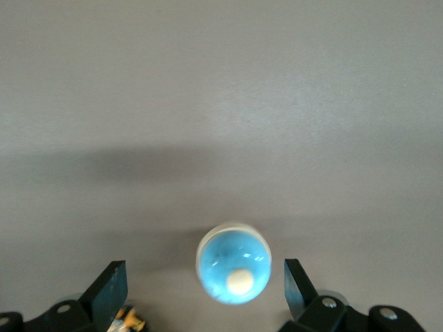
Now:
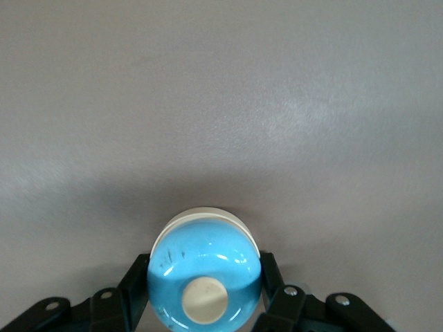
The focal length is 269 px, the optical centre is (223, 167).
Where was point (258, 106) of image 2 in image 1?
[271, 161]
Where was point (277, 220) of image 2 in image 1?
[271, 236]
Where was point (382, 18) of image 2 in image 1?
[360, 117]
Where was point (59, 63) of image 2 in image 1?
[138, 109]
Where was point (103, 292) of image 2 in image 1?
on the gripper
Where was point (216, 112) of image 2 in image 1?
[243, 161]
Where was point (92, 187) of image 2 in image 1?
[150, 198]
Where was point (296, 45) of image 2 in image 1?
[303, 125]
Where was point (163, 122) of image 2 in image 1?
[206, 162]
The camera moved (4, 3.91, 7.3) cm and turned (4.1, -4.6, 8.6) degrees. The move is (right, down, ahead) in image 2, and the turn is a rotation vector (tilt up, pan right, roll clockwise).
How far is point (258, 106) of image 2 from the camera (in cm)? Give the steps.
Same point in image 1: (271, 161)
Lens distortion: small
Without the rotation = (271, 161) rotated by (-4.1, 4.6, -8.6) degrees = (294, 171)
Parallax in y = 171 - 106 = 65 px
Pixels from centre = 171 - 167 = 4 px
Depth = (focal length · move down - pixels from centre · move ahead) / parallax = (269 · 3.91 - 4 · 7.3) / 65 = (1051.79 - 29.2) / 65 = 1022.59 / 65 = 15.7 cm
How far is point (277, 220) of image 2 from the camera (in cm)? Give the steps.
Same point in image 1: (271, 236)
Lens distortion: small
Without the rotation = (271, 236) rotated by (-4.1, 4.6, -8.6) degrees = (307, 248)
Parallax in x = 307 - 277 = 30 px
Pixels from centre = 307 - 223 = 84 px
Depth = (focal length · move right - pixels from centre · move ahead) / parallax = (269 · 4 - 84 · 7.3) / 30 = (1076 - 613.2) / 30 = 462.8 / 30 = 15.4 cm
